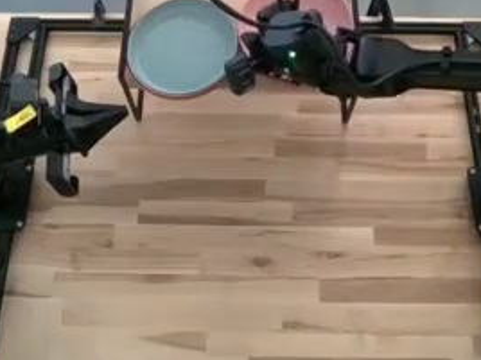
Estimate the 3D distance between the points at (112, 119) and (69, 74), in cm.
11.0
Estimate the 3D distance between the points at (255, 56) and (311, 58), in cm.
12.9
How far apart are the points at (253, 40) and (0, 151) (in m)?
0.381
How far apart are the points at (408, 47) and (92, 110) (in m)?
0.406
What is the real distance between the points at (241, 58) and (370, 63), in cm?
18.6
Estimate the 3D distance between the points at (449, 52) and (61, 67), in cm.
49.2
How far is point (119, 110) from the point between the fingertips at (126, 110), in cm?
1.0
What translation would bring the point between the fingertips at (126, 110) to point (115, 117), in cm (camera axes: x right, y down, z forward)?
-1.2, 0.9, -0.6
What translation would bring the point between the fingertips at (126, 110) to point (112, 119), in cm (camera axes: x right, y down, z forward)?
-1.7, 1.1, -0.7
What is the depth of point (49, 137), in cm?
69.7
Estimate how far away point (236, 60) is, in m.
0.809
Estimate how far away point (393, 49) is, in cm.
72.7
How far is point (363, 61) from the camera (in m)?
0.728
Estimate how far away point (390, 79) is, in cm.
71.4
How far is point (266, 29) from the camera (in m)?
0.776
